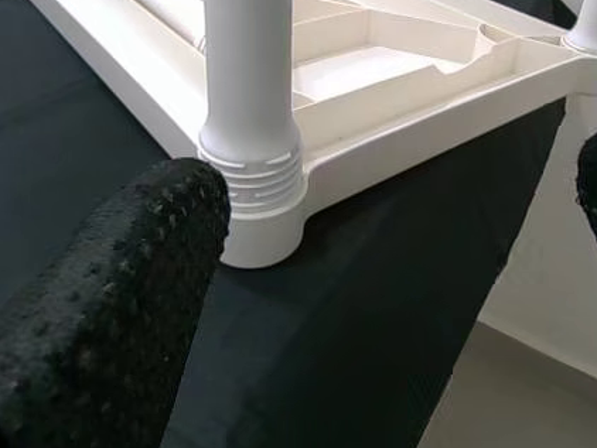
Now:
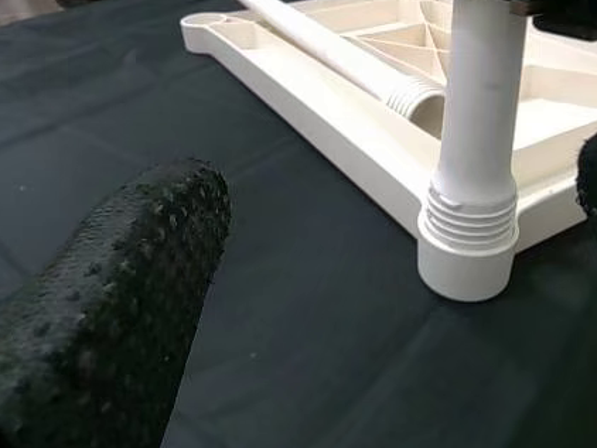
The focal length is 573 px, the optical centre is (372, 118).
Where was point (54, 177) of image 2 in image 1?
out of view
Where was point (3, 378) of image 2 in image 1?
on the gripper
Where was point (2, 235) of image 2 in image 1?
out of view
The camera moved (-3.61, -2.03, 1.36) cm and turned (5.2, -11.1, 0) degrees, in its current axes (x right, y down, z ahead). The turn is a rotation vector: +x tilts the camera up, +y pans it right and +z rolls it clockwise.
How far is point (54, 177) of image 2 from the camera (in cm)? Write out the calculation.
Match in image 1: out of view, so can't triangulate
Depth ~ 40.5 cm
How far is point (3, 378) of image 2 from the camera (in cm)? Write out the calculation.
Match in image 1: it moves with the camera, so can't triangulate
Depth ~ 5.4 cm
